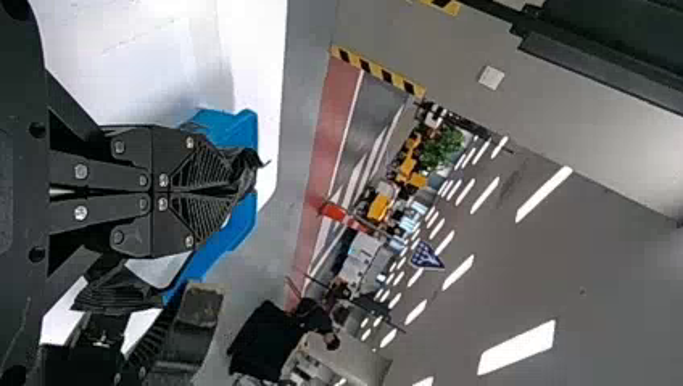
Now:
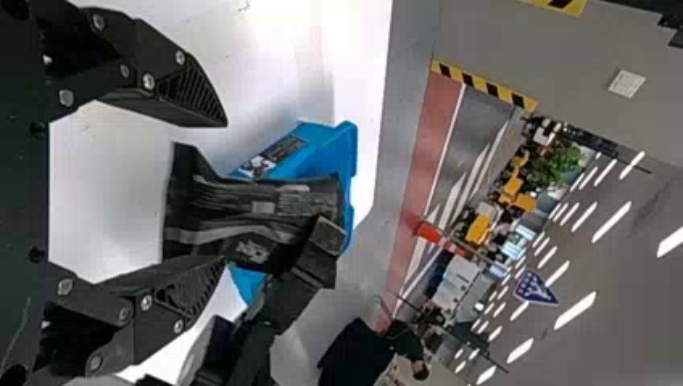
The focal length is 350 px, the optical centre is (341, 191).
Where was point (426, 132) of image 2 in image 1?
[326, 117]
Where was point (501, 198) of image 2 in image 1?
[398, 177]
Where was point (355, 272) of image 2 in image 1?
[261, 255]
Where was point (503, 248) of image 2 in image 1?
[400, 223]
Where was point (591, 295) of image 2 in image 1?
[470, 258]
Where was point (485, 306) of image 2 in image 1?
[386, 276]
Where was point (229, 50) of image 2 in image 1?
[122, 37]
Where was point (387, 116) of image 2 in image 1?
[289, 99]
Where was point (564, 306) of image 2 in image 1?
[449, 270]
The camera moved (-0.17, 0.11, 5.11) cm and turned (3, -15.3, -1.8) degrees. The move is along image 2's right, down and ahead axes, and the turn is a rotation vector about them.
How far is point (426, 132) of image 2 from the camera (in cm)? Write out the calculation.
In image 1: (326, 117)
Lens distortion: small
Without the rotation = (326, 117) rotated by (-3, 15.3, 1.8) degrees = (423, 135)
Parallax in x = 423 - 426 = -3 px, too small to triangulate
Depth ~ 333.9 cm
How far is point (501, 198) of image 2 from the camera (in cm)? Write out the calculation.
In image 1: (398, 177)
Lens distortion: small
Without the rotation = (398, 177) rotated by (-3, 15.3, 1.8) degrees = (501, 199)
Parallax in y = 199 - 198 = 1 px, too small to triangulate
Depth ~ 915.3 cm
